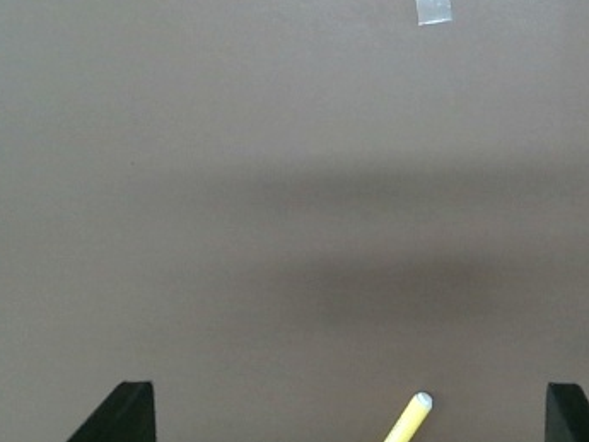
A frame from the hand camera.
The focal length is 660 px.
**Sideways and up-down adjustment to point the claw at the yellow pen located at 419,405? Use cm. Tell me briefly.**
Go 3.0 centimetres right and 16.2 centimetres down.

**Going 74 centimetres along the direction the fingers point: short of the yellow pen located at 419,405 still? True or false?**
False.

